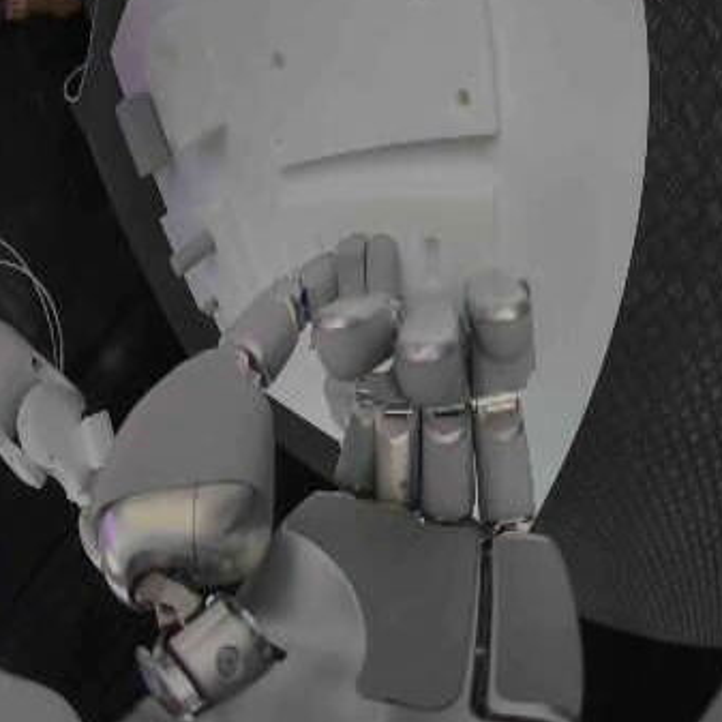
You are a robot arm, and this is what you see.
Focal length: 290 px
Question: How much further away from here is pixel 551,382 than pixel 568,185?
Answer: 44 millimeters

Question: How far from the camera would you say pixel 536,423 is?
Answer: 136 millimeters

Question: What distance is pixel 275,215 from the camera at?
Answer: 161 millimeters

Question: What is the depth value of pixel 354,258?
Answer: 114 millimeters

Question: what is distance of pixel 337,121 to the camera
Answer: 100 millimeters

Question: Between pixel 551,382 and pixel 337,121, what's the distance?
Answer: 129 millimeters

